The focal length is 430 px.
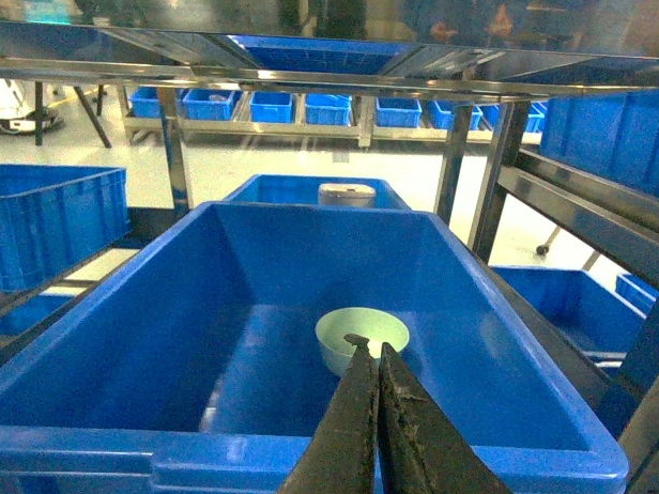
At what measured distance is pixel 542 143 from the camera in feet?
3.42

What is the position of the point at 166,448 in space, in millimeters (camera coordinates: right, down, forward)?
(-80, 100, 208)

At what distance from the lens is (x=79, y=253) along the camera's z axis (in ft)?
2.89

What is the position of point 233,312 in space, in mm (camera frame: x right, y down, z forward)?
(-151, 104, 674)

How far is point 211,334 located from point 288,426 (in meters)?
0.21

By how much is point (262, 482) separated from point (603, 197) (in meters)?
0.68

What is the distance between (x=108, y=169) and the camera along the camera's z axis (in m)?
1.07

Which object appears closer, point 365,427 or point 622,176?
point 365,427

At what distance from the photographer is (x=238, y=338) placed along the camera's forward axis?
0.61m

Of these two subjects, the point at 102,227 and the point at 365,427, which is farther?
the point at 102,227

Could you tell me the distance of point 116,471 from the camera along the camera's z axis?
208mm

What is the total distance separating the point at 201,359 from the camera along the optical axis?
1.833ft

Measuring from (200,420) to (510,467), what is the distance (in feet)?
1.15

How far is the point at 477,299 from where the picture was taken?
40.5 cm

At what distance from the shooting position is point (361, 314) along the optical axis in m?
0.61

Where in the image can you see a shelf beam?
[306, 73]

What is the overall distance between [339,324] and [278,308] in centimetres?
14.3

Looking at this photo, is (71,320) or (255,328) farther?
(255,328)
